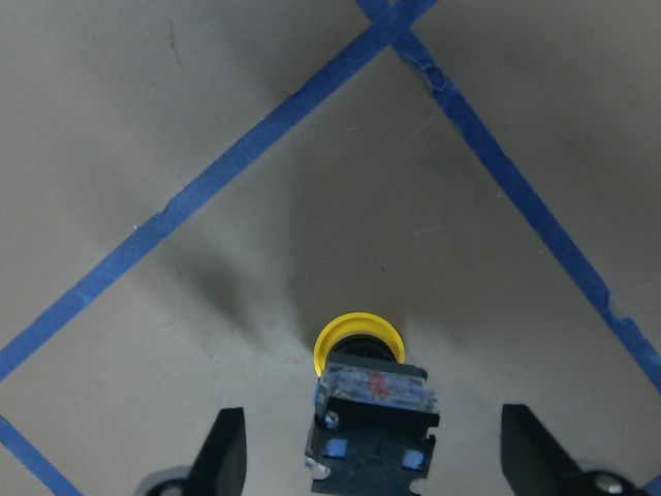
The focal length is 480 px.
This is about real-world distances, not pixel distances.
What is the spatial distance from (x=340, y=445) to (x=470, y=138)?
128 mm

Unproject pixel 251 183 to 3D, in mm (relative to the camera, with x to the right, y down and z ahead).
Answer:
(-34, -27, 197)

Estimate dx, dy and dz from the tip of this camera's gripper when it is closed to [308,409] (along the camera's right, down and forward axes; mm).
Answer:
(-24, 13, 52)

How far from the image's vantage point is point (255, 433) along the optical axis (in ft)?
0.702

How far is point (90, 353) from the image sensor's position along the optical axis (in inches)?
8.15

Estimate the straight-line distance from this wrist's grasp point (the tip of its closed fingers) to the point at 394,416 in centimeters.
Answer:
2.5

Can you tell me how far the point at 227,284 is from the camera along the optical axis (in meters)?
0.203

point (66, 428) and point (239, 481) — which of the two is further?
point (66, 428)

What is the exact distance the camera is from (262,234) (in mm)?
200

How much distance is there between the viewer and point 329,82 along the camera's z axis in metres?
0.191

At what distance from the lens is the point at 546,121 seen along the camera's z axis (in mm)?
195

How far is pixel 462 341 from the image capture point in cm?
20.9

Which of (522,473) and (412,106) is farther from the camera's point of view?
(412,106)

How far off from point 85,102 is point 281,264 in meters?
0.101

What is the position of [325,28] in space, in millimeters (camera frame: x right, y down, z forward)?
(-3, -87, 188)

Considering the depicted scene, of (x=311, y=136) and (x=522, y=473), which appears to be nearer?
(x=522, y=473)

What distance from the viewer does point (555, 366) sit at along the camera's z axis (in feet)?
0.692

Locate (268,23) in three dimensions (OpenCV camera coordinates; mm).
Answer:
(-26, -89, 188)

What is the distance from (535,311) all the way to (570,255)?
0.091 ft

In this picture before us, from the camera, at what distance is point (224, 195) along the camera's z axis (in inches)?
7.78

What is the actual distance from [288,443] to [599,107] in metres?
0.194

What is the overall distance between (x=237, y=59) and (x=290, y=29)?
0.079ft

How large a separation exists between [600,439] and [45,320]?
0.822 ft

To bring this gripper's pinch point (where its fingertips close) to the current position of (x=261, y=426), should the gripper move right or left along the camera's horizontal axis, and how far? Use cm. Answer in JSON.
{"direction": "left", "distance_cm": 4.4}

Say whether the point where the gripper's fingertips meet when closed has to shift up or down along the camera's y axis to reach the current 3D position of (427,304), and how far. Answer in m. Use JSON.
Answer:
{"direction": "up", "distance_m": 0.034}
